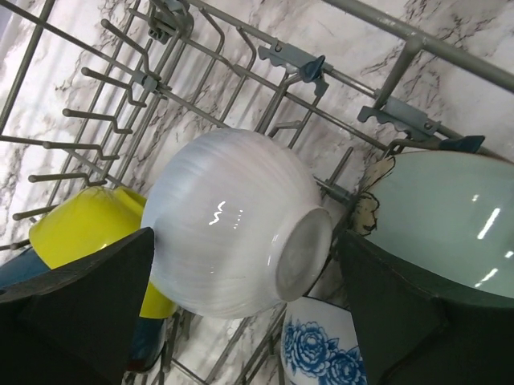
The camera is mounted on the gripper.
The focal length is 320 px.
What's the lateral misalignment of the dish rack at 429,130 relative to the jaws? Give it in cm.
10.0 cm right to line up with the dish rack at 429,130.
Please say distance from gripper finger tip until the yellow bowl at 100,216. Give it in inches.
roughly 3.8 in
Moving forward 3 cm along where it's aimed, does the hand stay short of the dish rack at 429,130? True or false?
True
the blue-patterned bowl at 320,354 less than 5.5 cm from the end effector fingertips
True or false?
False
